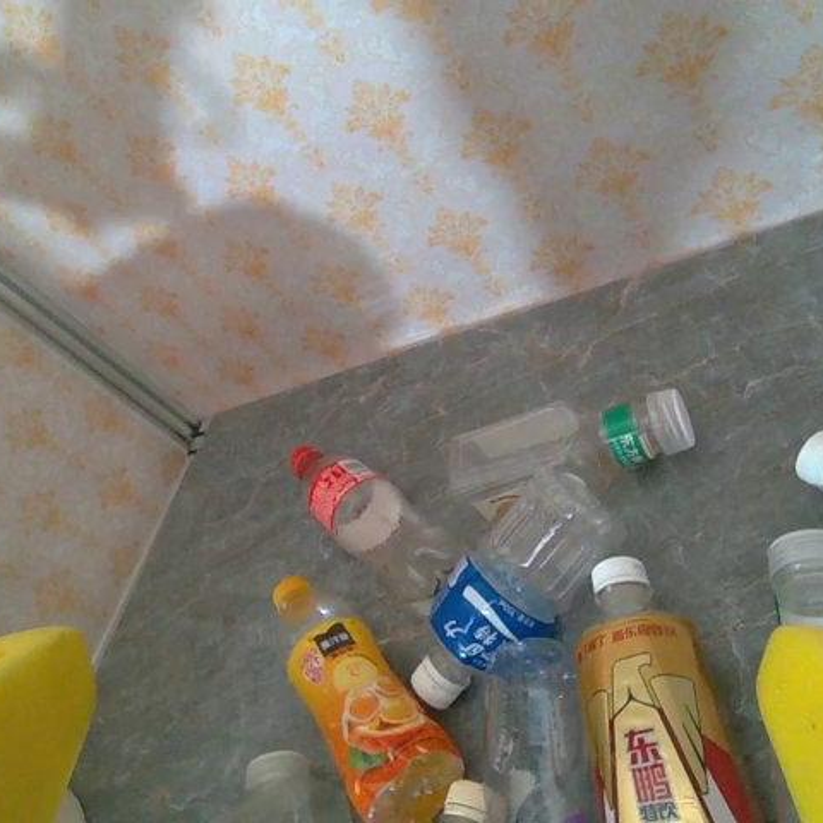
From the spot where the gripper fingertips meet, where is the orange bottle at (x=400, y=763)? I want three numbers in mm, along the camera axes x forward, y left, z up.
[263, 13, -156]
